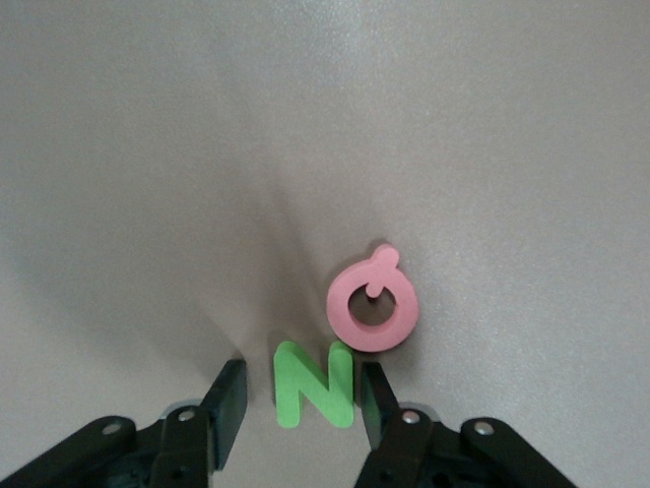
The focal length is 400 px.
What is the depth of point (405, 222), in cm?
14.2
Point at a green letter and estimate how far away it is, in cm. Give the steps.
Pixel: (299, 376)
Edge pixels: (275, 384), (352, 384)
Apparent size = 352 - 275 = 77 px
Actual size ~ 2.9 cm
Depth = focal length * actual size / apparent size = 400 * 2.9 / 77 = 15.1 cm
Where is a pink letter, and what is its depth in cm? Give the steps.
Pixel: (378, 273)
Edge pixels: (349, 267), (400, 342)
Apparent size = sqrt((400 - 349)**2 + (342 - 267)**2) = 91 px
Actual size ~ 3.3 cm
Depth = focal length * actual size / apparent size = 400 * 3.3 / 91 = 14.5 cm
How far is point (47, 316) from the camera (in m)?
0.15
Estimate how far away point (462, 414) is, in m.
0.15
